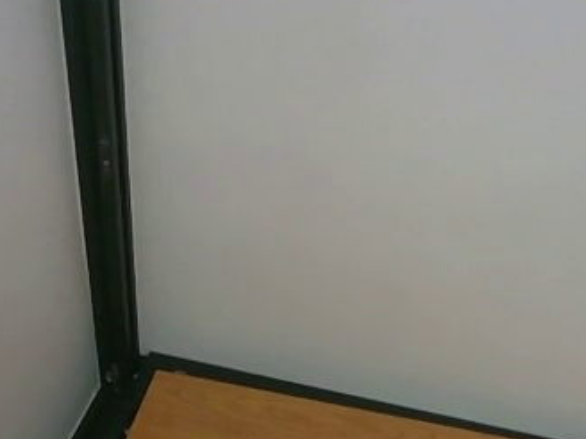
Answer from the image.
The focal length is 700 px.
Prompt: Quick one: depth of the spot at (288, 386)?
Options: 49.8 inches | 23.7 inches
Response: 23.7 inches

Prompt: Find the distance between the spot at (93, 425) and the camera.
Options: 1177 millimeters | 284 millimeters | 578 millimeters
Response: 578 millimeters

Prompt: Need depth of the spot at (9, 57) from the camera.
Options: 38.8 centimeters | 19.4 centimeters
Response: 38.8 centimeters

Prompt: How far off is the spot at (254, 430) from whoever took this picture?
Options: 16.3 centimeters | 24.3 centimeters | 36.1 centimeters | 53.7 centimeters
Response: 53.7 centimeters

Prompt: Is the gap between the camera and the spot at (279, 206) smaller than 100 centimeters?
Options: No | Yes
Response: Yes

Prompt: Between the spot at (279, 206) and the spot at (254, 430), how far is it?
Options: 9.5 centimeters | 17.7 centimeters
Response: 17.7 centimeters

